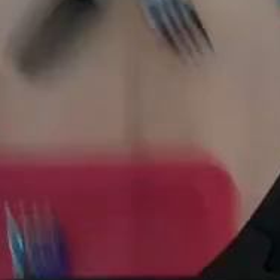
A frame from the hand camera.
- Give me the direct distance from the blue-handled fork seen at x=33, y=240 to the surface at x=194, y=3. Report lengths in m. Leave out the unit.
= 0.159
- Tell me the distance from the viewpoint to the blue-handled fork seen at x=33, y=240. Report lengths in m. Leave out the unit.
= 0.281
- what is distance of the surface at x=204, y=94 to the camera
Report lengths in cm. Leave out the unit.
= 28.3
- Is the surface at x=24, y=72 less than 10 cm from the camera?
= No
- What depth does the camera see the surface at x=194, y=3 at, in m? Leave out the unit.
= 0.290
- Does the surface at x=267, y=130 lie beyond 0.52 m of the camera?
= No
